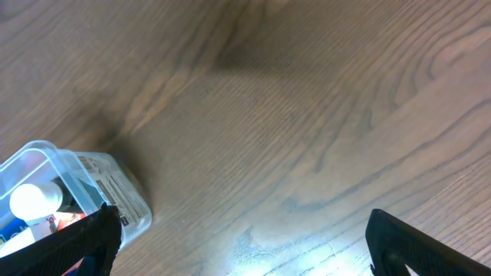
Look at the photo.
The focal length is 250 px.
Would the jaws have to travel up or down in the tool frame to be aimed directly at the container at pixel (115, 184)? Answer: down
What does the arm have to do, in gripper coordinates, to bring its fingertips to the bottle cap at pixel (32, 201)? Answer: left 0.171 meters, down 0.059 meters and forward 0.086 meters
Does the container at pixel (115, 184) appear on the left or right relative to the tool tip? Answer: left
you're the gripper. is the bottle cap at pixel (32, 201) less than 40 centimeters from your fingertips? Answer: yes
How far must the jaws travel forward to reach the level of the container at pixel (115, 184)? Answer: approx. 0.151 meters
